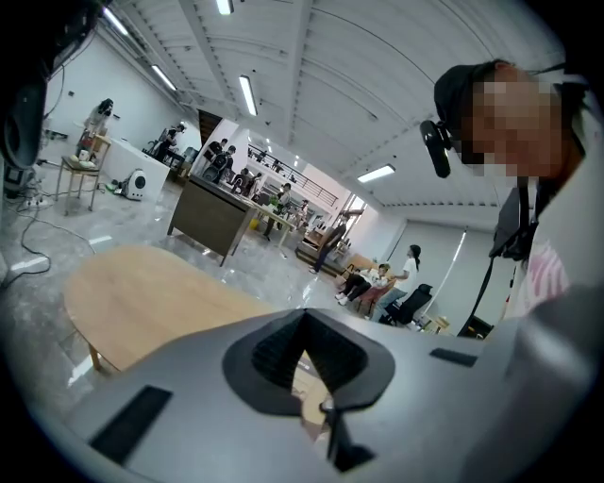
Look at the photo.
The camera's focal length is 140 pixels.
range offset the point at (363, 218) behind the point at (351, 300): 141 cm
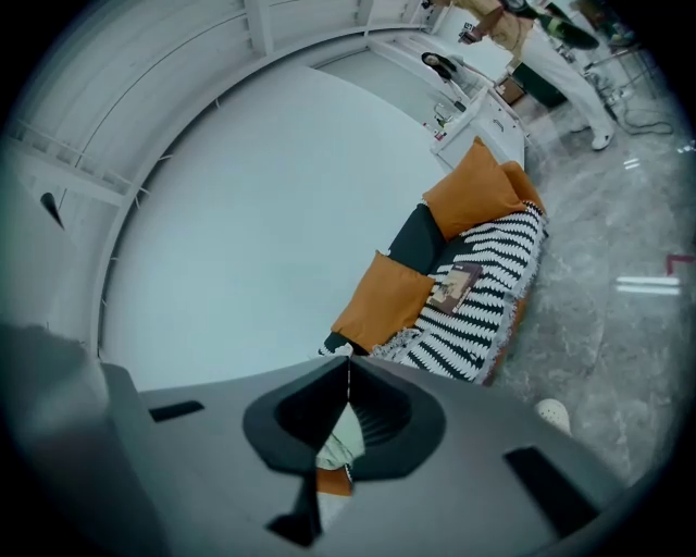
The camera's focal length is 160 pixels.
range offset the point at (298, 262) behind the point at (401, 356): 28 cm
